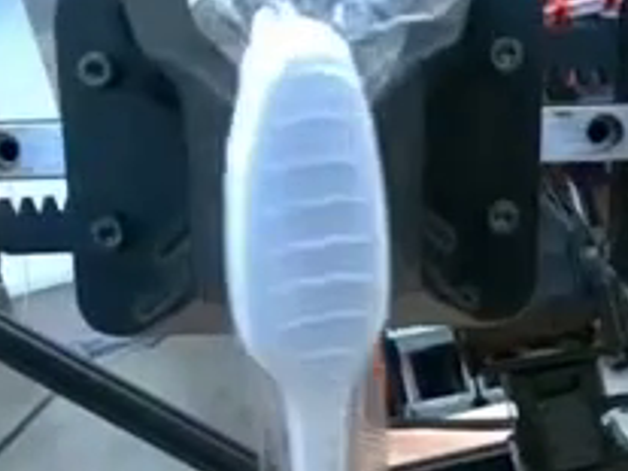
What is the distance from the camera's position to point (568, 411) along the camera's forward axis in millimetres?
546

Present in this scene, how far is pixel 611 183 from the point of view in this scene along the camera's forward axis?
0.186 m

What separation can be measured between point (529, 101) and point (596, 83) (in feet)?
0.100

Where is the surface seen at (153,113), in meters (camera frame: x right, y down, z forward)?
(-0.025, -0.018, 0.154)

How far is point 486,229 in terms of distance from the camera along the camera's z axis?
0.154m

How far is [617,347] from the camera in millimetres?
556

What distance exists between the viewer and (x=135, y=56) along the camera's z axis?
0.153 metres

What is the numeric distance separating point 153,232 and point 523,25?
6.5cm

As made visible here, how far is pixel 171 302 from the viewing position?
15.6cm

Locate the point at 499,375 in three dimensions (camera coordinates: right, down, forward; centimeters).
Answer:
(10.6, 8.1, 55.9)

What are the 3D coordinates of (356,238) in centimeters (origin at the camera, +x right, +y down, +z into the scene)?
(0.4, 0.1, 9.5)

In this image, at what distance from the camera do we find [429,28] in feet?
0.448

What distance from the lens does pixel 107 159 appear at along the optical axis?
15.5cm

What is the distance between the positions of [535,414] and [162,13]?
1.462ft

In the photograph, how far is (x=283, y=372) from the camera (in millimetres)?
96
